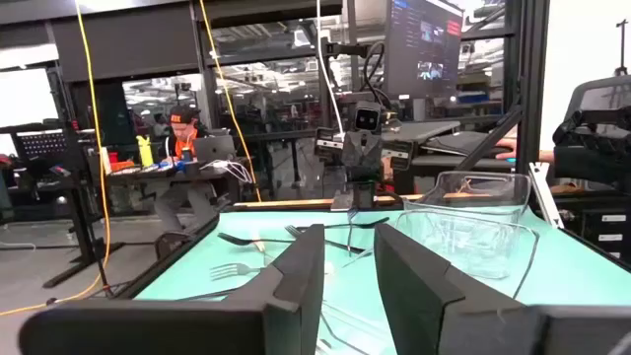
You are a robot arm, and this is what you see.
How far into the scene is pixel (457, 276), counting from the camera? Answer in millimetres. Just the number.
69
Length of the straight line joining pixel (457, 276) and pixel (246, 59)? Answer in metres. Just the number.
3.529
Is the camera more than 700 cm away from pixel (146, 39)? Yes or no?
No
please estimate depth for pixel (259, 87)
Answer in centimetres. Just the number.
343.7
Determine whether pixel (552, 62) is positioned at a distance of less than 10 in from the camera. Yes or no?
No
